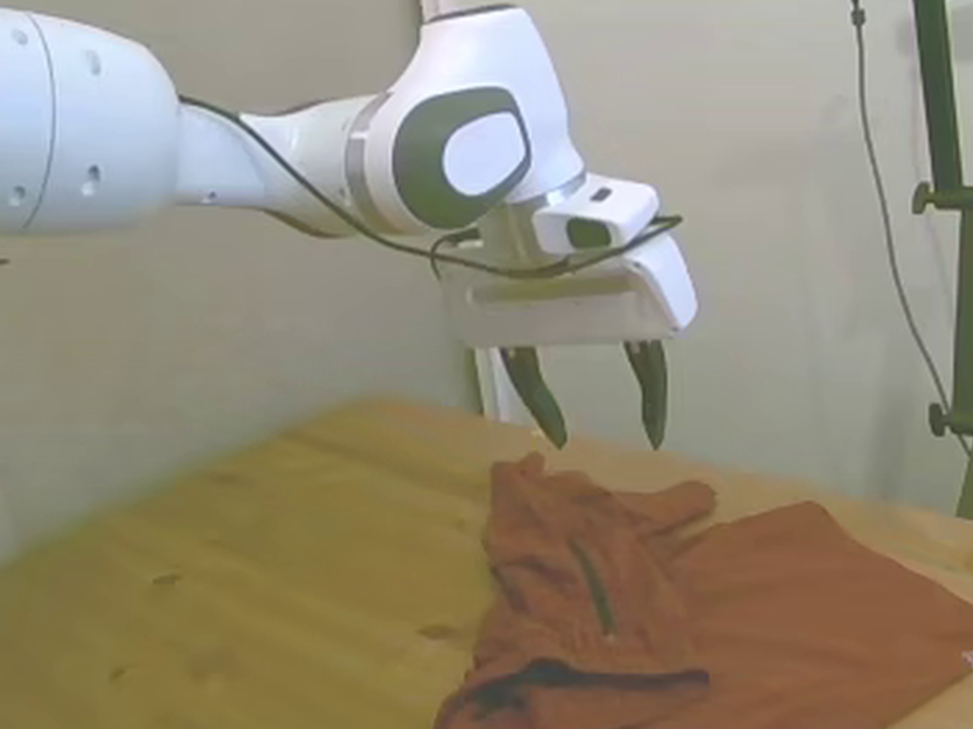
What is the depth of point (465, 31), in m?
0.720
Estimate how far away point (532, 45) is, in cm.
74.4
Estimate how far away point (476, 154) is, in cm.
69.0
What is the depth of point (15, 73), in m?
0.488
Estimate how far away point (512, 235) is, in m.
0.771
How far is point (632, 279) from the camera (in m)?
0.774
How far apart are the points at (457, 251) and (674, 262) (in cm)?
17.9
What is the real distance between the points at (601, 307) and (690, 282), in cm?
6.6
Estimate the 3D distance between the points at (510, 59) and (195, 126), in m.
0.205
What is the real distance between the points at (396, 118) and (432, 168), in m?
0.040
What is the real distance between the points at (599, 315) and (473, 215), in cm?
14.7
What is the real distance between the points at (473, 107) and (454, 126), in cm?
2.1
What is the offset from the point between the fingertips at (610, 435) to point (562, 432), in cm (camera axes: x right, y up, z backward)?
-3.7, 0.0, -1.7
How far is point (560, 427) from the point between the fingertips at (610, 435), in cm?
4.2
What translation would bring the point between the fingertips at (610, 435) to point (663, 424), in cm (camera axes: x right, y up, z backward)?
3.8, 1.3, 2.9
